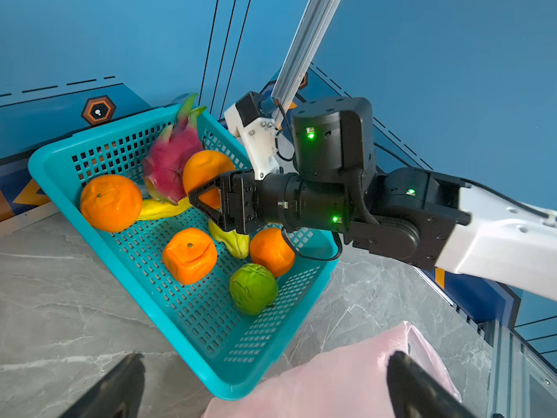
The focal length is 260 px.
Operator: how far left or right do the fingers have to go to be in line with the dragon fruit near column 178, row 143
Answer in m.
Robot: 0.123 m left
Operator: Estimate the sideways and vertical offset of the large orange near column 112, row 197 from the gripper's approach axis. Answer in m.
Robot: 0.201 m left, 0.048 m down
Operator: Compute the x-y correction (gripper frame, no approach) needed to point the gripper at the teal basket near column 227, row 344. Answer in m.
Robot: 0.052 m left, 0.227 m down
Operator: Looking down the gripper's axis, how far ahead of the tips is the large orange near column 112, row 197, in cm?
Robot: 26.5 cm
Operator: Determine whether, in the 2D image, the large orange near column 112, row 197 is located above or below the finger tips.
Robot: above
